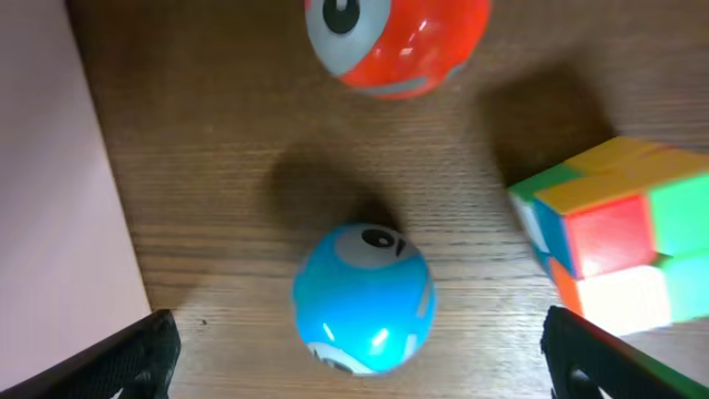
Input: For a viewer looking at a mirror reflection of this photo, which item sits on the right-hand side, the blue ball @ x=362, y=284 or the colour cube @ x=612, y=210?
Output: The blue ball
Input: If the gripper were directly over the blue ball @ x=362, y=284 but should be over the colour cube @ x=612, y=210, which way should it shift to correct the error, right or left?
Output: Right
